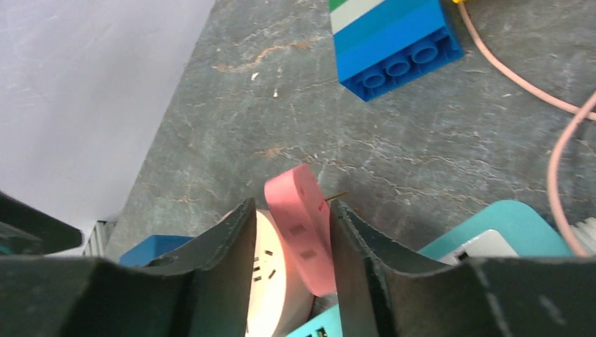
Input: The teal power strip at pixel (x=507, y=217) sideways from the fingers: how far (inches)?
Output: 3.2 inches right
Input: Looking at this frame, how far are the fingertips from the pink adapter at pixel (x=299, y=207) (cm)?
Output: Around 0.9 centimetres
